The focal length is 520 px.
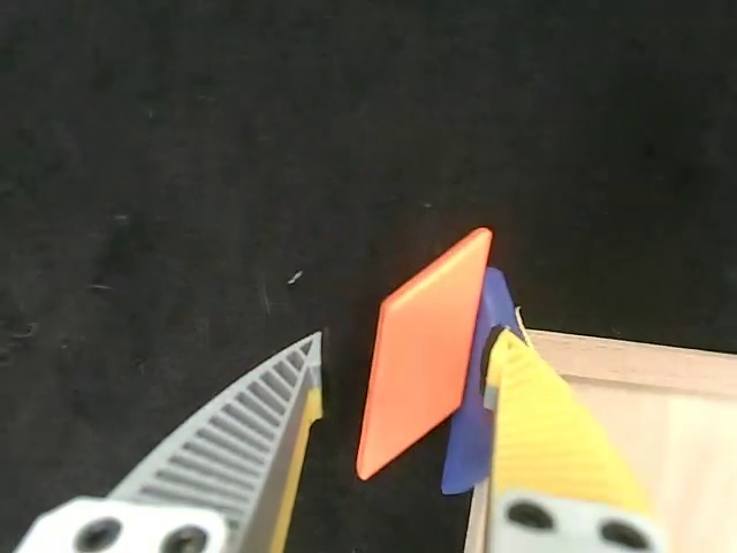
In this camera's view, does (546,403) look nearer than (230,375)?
Yes

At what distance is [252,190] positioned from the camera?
0.14 meters

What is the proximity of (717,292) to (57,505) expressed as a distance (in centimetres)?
19.9

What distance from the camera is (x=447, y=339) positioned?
0.455 ft

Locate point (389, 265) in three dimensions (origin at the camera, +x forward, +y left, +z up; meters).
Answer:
(0.145, -0.006, 0.003)

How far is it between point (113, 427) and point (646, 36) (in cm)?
18.4

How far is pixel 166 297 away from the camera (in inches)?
5.45

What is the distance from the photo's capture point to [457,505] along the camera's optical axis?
154mm

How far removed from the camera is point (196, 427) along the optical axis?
3.67 inches

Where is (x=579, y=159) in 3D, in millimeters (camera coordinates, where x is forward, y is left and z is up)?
(149, -61, 34)

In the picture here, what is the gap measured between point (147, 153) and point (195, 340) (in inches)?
1.97

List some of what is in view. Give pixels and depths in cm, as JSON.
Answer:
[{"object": "orange parallelogram", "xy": [425, 351], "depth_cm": 13.9}]

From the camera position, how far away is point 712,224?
0.513ft

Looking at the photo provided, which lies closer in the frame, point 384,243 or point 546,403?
point 546,403

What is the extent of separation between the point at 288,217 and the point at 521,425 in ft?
0.26

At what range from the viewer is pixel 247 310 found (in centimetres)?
14.1

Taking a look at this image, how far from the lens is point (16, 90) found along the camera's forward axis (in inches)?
5.10

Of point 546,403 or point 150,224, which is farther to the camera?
point 150,224
